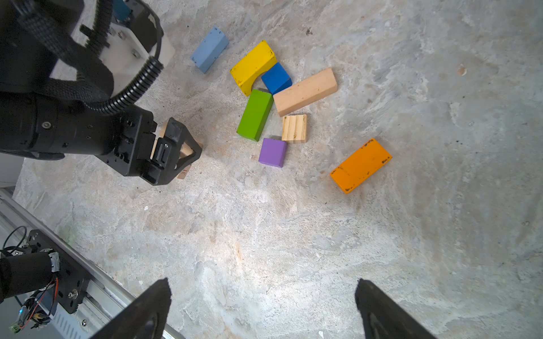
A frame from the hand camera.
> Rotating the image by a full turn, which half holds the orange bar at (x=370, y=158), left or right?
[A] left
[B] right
B
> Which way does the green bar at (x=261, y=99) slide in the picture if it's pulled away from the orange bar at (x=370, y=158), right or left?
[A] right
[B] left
B
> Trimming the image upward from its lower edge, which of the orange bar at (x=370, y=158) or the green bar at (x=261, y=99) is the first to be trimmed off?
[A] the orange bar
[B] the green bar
A
